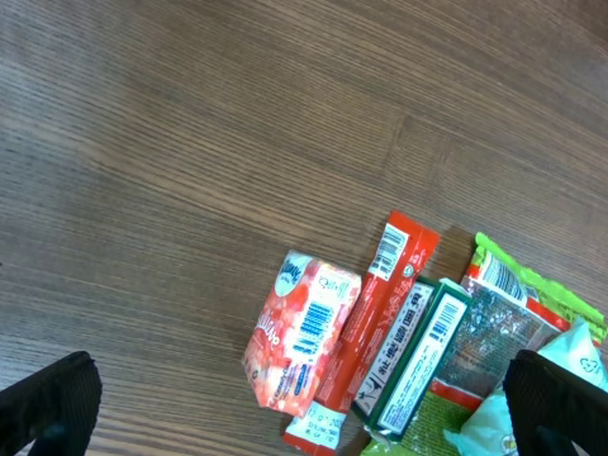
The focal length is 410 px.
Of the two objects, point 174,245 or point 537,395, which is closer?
point 537,395

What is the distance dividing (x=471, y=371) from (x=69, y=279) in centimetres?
24.0

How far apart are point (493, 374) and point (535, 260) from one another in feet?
0.287

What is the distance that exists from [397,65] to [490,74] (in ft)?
0.228

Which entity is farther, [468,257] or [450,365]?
[468,257]

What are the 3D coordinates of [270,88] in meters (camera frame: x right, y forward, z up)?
(-0.019, 0.234, 0.079)

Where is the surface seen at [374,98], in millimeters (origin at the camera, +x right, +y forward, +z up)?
(43, 251, 79)

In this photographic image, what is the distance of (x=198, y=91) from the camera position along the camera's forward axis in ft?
0.733

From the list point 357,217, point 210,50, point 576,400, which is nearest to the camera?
point 576,400

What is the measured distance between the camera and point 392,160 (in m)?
0.256

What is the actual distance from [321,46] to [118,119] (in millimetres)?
121

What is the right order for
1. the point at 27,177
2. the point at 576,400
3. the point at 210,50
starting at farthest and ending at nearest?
the point at 210,50 → the point at 27,177 → the point at 576,400

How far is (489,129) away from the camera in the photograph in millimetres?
274

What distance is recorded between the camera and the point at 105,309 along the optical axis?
0.216 m

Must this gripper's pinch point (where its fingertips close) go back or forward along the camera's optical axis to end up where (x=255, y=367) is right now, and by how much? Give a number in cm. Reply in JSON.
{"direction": "forward", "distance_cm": 11.1}

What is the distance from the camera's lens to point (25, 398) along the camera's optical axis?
7.1 cm

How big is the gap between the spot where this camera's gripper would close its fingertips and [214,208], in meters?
0.149

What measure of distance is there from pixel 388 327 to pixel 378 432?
59 millimetres

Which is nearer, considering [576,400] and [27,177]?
[576,400]

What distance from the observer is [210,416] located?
0.769ft

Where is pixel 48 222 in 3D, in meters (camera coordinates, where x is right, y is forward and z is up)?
(-0.129, 0.207, 0.003)

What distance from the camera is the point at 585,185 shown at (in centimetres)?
29.9

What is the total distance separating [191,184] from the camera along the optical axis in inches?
8.85

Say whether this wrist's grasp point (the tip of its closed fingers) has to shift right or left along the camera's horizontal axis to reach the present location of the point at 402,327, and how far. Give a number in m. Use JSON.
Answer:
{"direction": "right", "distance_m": 0.058}

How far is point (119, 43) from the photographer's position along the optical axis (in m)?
0.211

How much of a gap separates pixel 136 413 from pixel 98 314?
0.059m

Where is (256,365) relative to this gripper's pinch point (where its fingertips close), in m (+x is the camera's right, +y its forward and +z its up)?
(-0.023, 0.112, -0.035)
